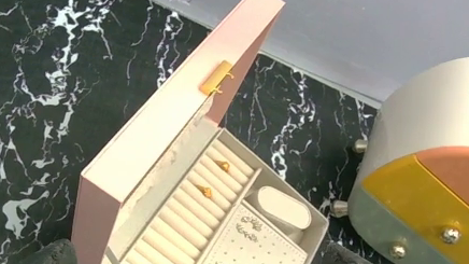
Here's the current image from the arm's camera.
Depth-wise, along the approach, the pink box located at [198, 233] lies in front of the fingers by 191 mm.
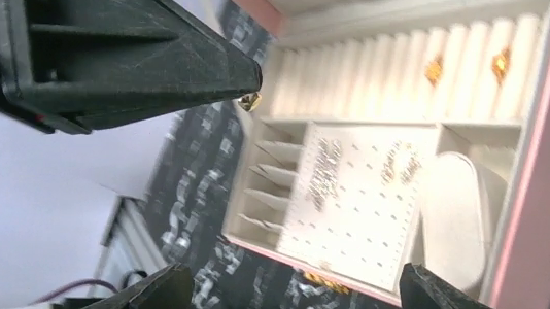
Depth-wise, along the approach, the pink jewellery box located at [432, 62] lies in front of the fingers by 159 mm.
